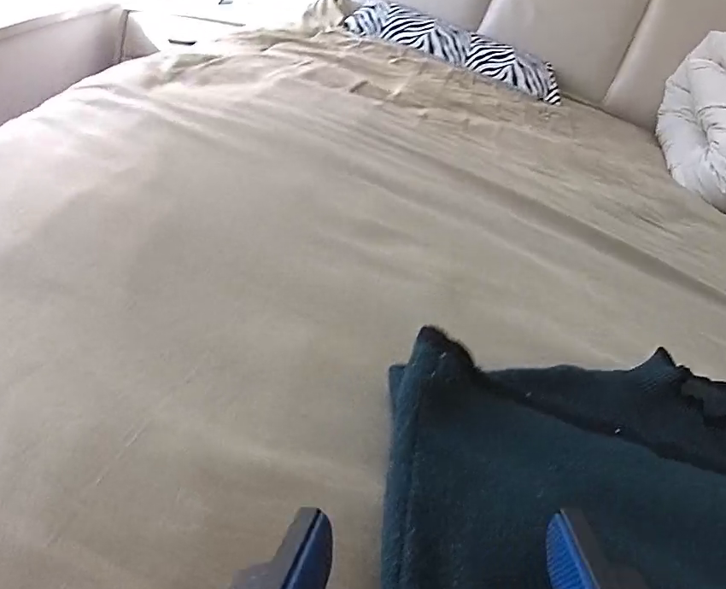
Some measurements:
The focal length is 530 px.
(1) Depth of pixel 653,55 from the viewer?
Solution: Pixel 653,55 sits about 138.7cm away.
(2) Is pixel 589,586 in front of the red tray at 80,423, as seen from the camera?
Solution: This image doesn't seem to have a red tray in it.
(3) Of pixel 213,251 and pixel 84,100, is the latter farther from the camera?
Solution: yep
